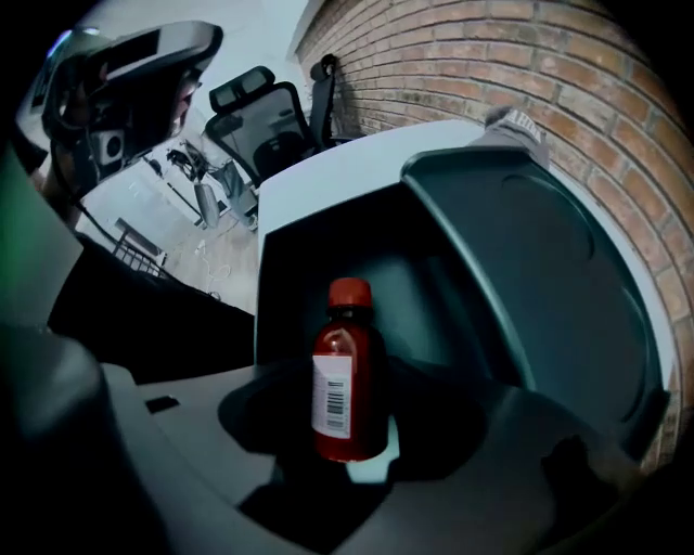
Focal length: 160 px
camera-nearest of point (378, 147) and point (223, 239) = point (378, 147)
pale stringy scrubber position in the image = not in frame
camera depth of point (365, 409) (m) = 0.079
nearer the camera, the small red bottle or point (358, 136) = small red bottle
